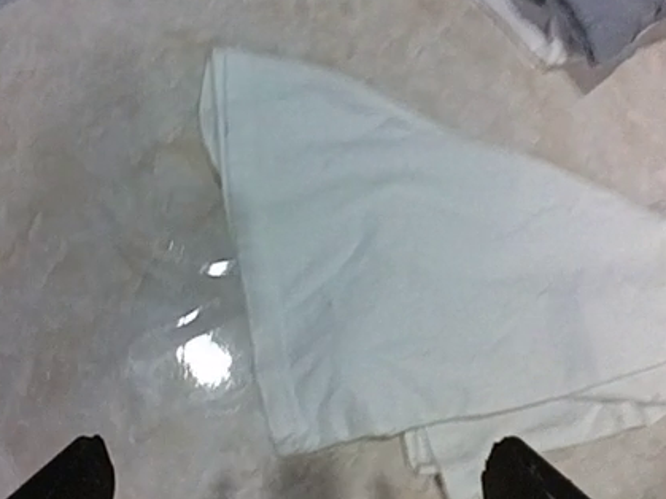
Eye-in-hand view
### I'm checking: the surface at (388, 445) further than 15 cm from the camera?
Yes.

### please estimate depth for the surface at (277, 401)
30.5 cm.

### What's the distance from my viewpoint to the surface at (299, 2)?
39.8 cm.

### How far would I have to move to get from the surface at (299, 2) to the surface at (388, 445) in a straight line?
33.0 cm.

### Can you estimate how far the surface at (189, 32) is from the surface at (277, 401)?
27.2 cm.

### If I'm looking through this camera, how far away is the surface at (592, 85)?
41.7 cm.

